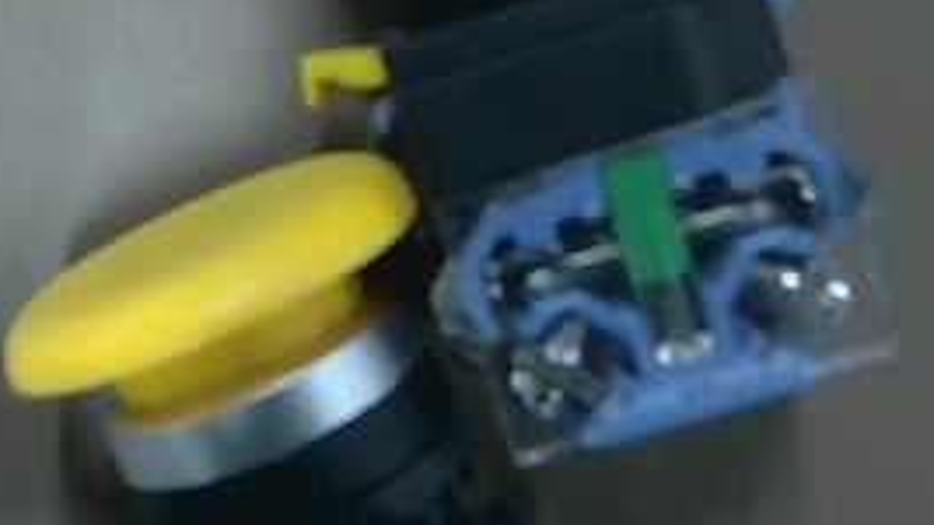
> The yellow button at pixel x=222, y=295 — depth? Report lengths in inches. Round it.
That's 5 inches.
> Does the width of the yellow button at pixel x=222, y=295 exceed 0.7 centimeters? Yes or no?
Yes.
